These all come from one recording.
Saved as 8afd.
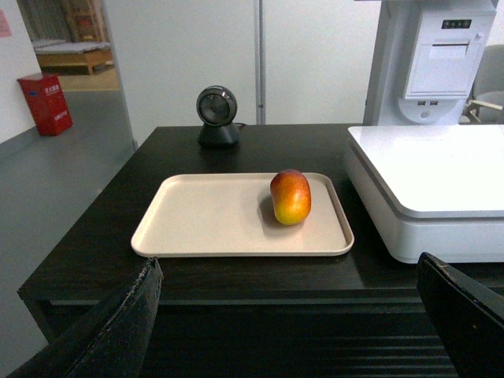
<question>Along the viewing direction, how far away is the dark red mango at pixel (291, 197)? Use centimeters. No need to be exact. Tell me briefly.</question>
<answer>Somewhere near 44 cm.</answer>
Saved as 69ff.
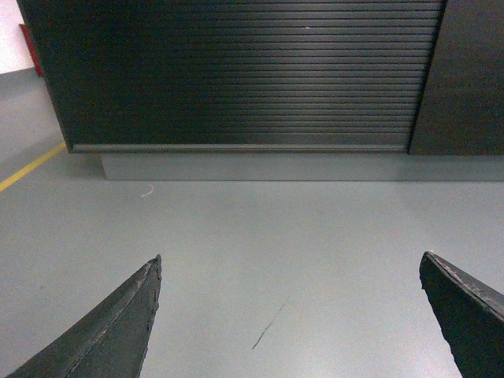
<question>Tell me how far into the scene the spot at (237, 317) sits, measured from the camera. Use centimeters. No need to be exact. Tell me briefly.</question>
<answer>Close to 76 cm.</answer>
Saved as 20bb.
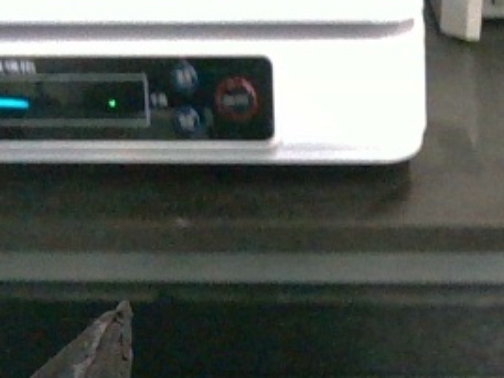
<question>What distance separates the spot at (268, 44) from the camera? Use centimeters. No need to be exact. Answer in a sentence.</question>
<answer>It's about 30 cm away.</answer>
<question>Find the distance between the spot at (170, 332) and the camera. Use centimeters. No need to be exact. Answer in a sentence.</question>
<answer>The camera is 35 cm from the spot at (170, 332).</answer>
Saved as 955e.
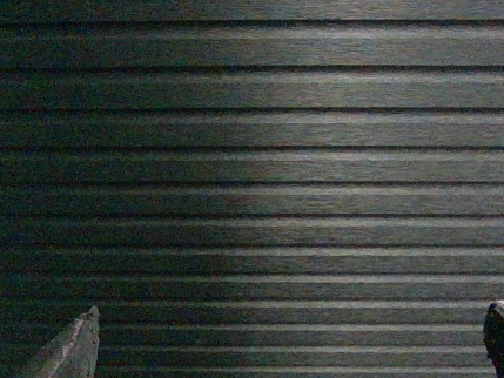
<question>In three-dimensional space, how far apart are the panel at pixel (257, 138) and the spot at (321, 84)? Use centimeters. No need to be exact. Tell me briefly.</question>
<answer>~5 cm</answer>
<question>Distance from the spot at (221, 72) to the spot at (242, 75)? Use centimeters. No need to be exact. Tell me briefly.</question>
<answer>~1 cm</answer>
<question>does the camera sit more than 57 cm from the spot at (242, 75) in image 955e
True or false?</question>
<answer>false</answer>
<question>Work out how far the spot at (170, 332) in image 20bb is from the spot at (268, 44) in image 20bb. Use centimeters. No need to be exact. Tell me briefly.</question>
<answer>About 14 cm, straight-line.</answer>
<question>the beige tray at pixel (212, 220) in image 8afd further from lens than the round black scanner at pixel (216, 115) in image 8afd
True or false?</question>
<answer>false</answer>
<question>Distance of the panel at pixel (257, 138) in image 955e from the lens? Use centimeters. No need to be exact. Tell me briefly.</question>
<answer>Estimated at 28 cm.</answer>
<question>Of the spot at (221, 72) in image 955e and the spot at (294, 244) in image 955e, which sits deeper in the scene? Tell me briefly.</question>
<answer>Farther: the spot at (294, 244) in image 955e</answer>
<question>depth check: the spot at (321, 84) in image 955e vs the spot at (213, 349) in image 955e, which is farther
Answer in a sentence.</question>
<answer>The more distant is the spot at (213, 349) in image 955e.</answer>
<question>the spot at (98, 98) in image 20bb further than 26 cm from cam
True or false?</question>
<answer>true</answer>
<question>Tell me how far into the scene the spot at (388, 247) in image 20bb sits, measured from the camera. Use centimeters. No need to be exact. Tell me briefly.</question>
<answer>Looks like 32 cm.</answer>
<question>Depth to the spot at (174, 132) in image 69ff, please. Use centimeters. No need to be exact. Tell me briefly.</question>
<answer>Close to 120 cm.</answer>
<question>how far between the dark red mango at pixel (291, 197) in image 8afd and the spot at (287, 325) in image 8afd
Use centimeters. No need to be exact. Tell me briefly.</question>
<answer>Somewhere around 17 cm.</answer>
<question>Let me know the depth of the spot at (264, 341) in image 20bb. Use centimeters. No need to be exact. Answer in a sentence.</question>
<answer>Its depth is about 35 cm.</answer>
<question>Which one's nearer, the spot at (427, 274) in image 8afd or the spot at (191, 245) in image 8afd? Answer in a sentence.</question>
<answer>It looks like the spot at (427, 274) in image 8afd is nearer.</answer>
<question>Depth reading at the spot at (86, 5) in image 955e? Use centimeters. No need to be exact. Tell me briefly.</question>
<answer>Close to 24 cm.</answer>
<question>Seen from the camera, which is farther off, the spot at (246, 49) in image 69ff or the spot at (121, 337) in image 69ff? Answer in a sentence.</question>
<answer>The spot at (246, 49) in image 69ff, it's more distant.</answer>
